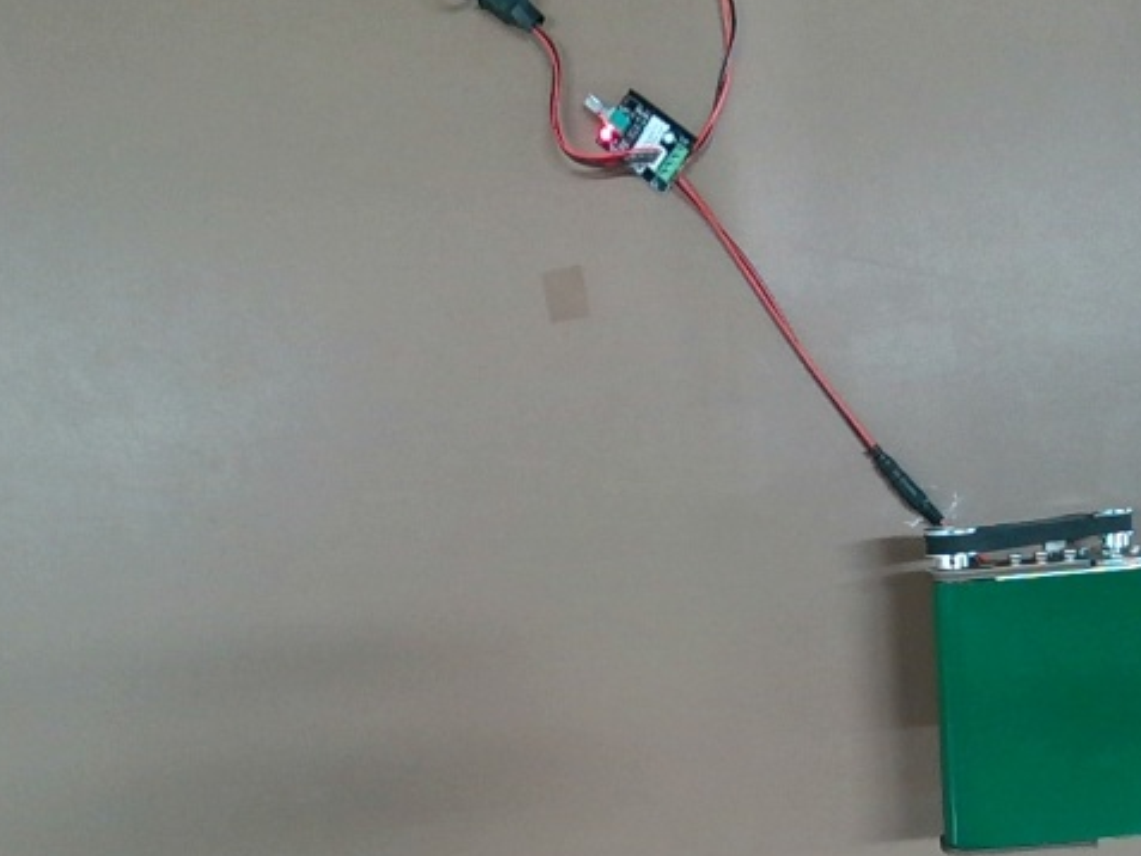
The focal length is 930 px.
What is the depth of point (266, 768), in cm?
57.9
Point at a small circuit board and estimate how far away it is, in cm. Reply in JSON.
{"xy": [630, 125], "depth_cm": 51.9}
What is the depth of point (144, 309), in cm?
54.6
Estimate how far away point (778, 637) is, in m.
0.562
